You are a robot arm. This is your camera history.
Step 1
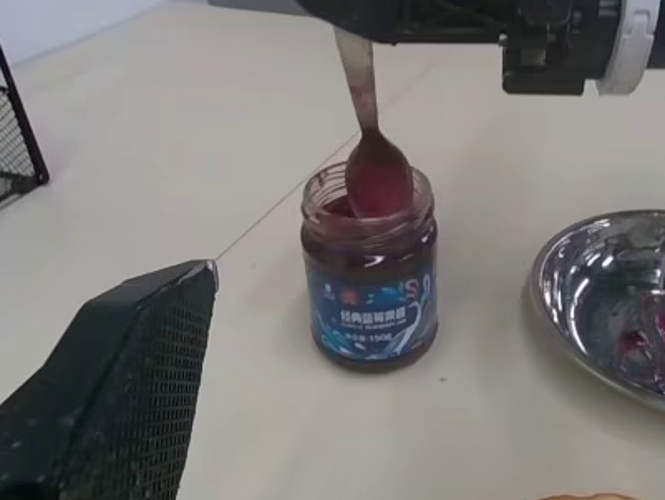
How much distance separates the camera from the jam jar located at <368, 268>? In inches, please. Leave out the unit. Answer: 9.7
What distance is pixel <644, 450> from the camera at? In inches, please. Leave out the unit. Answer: 9.4
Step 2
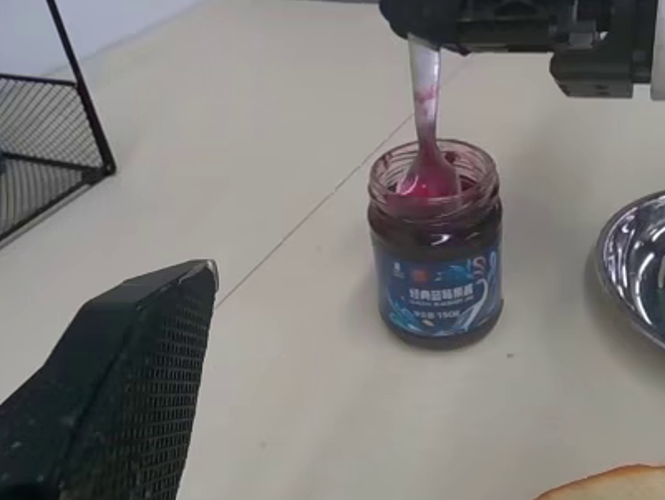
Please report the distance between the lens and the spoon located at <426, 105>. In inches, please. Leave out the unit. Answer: 10.3
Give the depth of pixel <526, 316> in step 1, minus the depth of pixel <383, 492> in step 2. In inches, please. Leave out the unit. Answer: 2.6
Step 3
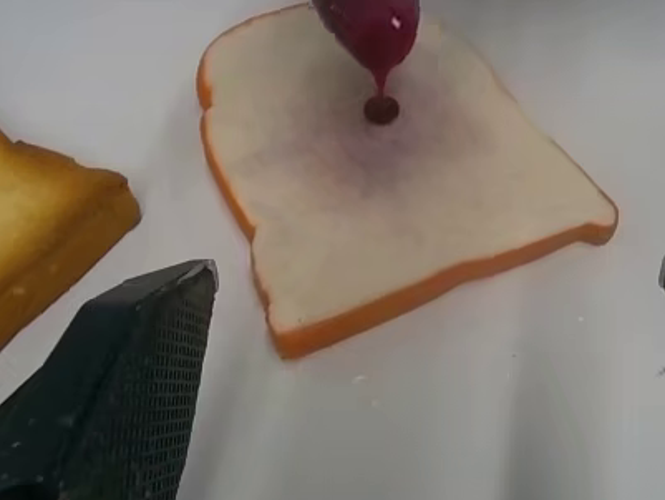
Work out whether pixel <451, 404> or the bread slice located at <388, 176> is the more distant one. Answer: bread slice located at <388, 176>
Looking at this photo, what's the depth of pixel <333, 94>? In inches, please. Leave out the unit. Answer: 8.9
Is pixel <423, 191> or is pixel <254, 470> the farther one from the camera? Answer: pixel <423, 191>
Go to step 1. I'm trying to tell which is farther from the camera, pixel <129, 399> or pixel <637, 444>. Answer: pixel <637, 444>
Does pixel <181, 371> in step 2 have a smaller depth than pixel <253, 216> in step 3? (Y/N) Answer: Y
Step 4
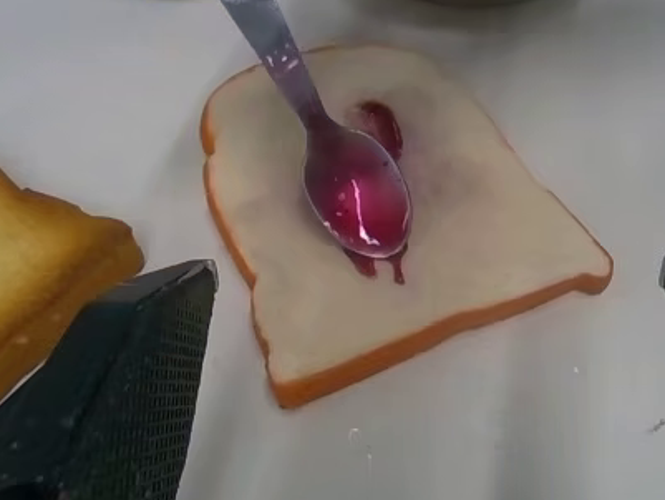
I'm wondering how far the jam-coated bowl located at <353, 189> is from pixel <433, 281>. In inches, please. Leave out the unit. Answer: 1.4
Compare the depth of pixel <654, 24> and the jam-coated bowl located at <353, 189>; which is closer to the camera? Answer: jam-coated bowl located at <353, 189>
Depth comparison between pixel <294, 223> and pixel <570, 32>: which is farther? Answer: pixel <570, 32>
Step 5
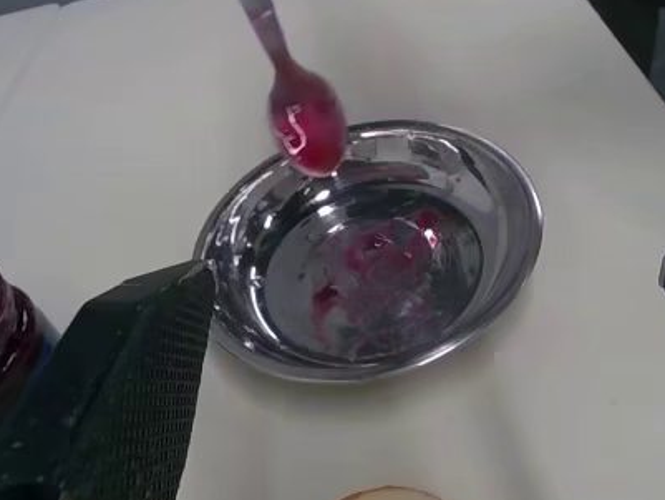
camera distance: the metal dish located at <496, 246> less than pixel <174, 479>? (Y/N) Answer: N
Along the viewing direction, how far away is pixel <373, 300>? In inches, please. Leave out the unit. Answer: 10.4
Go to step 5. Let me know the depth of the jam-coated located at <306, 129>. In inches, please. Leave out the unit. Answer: 9.5
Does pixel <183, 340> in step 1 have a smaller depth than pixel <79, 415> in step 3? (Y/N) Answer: N
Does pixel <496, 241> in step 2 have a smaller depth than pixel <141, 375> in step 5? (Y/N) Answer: N
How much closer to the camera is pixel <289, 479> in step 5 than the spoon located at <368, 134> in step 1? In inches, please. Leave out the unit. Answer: 1.5
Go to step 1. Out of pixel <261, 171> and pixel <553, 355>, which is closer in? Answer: pixel <553, 355>
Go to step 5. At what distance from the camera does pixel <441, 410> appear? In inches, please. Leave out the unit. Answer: 8.9
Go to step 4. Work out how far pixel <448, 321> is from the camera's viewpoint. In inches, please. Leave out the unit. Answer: 7.4
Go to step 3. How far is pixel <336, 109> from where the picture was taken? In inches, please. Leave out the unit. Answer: 8.8
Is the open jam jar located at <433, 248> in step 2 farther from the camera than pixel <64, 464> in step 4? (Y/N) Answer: Y
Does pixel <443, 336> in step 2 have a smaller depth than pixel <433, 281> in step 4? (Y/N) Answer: N
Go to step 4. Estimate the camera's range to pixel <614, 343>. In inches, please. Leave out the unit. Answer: 7.4
